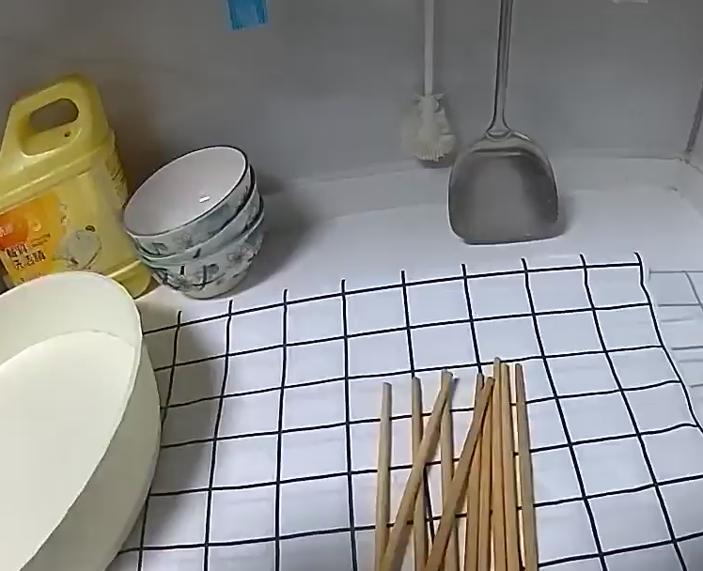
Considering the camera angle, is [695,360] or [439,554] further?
[695,360]

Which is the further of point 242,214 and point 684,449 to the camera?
point 242,214

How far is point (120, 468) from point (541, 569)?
0.253 meters

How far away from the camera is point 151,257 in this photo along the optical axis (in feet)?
1.528

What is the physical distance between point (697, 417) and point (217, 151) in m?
0.447

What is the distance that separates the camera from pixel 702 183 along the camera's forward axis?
0.517 metres

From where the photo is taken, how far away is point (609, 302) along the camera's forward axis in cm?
42.0

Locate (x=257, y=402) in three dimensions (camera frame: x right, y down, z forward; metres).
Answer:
(-0.069, 0.080, 0.408)

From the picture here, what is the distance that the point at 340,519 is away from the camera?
1.070 feet

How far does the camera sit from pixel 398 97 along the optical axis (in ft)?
1.692

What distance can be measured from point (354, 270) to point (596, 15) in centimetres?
32.1

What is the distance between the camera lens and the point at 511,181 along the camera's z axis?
0.473m

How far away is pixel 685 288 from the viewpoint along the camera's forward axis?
41.8cm

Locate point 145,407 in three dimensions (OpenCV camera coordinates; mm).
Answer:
(-135, 68, 351)

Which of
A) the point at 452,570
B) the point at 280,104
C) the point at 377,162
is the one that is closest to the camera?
the point at 452,570

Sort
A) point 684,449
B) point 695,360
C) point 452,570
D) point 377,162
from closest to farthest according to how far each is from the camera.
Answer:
point 452,570 → point 684,449 → point 695,360 → point 377,162

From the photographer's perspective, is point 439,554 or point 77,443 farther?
point 77,443

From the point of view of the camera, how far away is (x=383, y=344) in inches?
16.88

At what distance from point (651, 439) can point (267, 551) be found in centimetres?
25.6

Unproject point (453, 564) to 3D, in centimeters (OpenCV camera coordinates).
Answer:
(5.3, 15.3, 28.8)

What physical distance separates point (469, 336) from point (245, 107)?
0.294 m

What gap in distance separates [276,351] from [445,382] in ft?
0.438

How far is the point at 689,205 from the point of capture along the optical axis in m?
0.539
